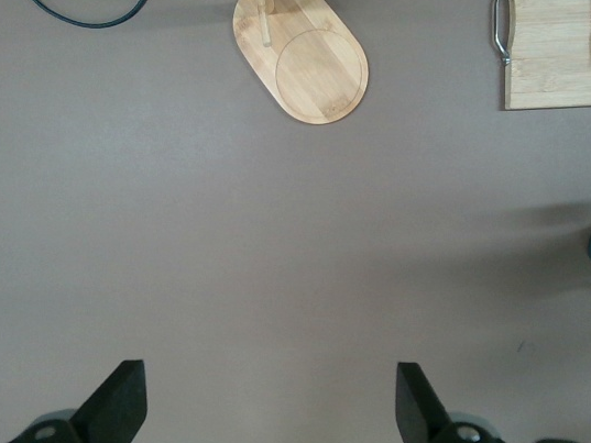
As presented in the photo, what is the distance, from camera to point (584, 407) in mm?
668

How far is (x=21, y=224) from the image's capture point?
0.64m

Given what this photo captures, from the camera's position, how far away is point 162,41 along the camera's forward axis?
602 millimetres

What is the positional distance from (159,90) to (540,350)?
69.8cm

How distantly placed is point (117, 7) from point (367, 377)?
66.0 cm

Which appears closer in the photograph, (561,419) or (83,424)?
(83,424)

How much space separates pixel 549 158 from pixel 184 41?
551 mm

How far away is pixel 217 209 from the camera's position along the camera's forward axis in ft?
2.08

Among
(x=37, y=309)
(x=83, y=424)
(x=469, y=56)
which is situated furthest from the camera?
(x=37, y=309)

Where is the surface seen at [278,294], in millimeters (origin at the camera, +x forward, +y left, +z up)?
(650, 25, -111)

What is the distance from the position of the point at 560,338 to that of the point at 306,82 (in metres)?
0.55

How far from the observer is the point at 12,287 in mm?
656

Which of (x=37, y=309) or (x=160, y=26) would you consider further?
(x=37, y=309)

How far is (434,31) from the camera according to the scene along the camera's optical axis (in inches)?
23.37

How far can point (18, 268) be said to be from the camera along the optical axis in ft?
2.14

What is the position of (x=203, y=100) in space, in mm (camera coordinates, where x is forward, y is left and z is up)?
(613, 132, 173)

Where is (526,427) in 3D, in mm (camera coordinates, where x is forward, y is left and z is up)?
(674, -371, -331)

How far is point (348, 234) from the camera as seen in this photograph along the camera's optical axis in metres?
0.64

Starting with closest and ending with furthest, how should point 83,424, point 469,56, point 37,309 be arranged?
point 83,424 → point 469,56 → point 37,309

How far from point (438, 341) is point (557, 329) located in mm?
184

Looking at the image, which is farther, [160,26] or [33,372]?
[33,372]

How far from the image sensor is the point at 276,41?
0.59 m

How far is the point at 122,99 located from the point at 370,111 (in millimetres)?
356
